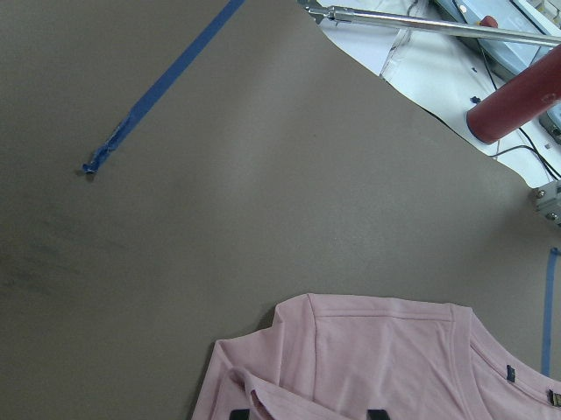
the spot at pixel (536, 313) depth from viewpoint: 38 centimeters
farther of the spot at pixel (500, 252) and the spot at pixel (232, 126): the spot at pixel (500, 252)
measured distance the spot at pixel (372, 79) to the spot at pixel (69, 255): 32 centimeters
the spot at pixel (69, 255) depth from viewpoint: 23 centimeters
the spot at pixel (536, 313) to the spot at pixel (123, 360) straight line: 36 centimeters
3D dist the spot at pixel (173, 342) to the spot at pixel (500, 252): 31 centimeters
